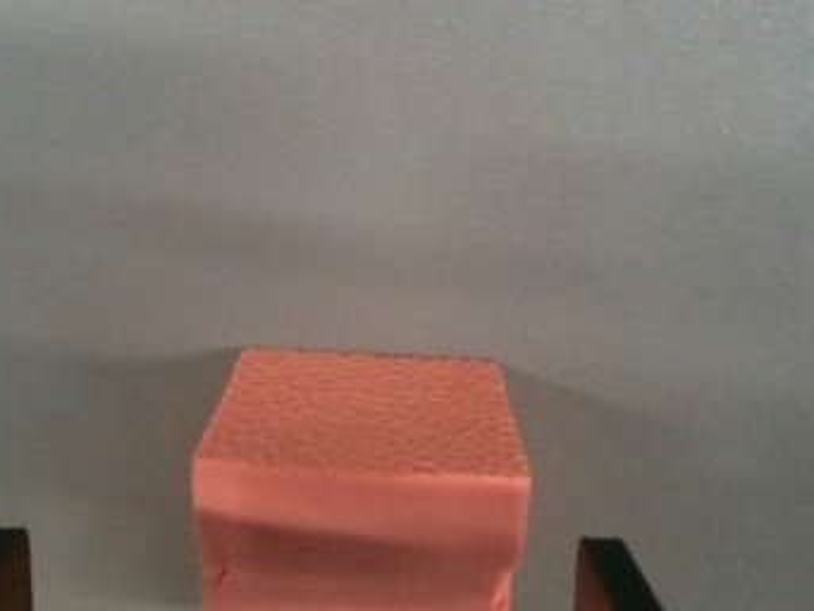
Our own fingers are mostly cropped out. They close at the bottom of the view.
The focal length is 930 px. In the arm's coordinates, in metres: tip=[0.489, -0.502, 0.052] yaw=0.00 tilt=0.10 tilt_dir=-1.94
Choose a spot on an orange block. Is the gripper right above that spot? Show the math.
Orange block: pixel (356, 574)
Spot straight below the gripper: (305, 589)
Error right in the picture ~ 0.009 m
Error up in the picture ~ 0.004 m
Picture right, in the arm's axes = (cos(yaw), sin(yaw)) = (cos(0.00), sin(0.00)) = (1.000, 0.000)
Picture up, in the arm's axes = (-sin(yaw), cos(yaw)) = (0.000, 1.000)
Move = error right * picture right + error up * picture up = 0.009 * (1.000, 0.000) + 0.004 * (0.000, 1.000) = (0.009, 0.004) m
Target = tip + move = (0.489, -0.502) + (0.009, 0.004) = (0.498, -0.498) m
Length of the move = sqrt(0.009**2 + 0.004**2) = 0.010 m
Lined up (within 0.02 m)? 0.010 < 0.02, so yes
